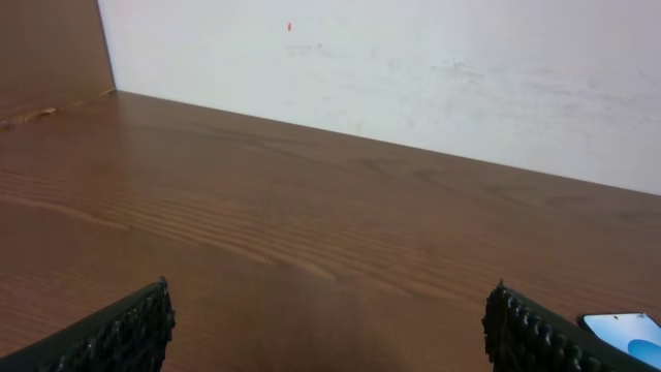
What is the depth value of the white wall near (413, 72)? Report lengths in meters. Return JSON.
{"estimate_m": 0.548}
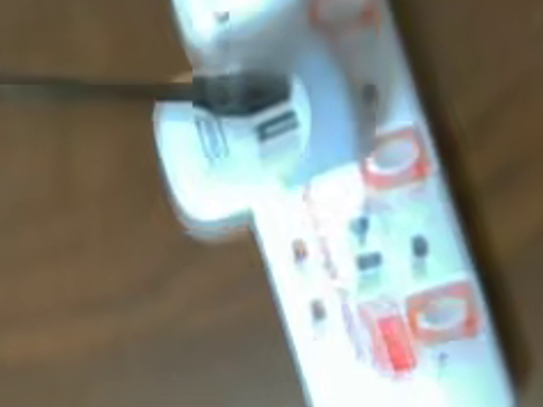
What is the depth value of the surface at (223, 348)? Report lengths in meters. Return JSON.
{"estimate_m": 0.309}
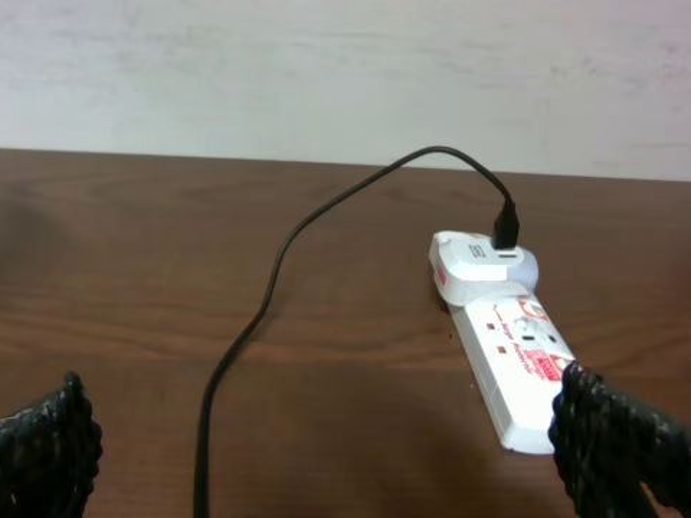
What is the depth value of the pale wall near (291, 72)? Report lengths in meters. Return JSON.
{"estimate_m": 0.544}
